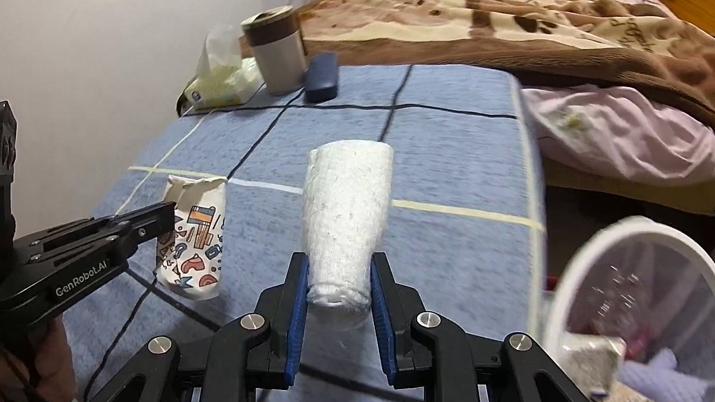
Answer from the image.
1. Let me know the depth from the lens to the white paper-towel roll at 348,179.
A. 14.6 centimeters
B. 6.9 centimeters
A.
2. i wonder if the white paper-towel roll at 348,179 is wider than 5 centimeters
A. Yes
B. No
B.
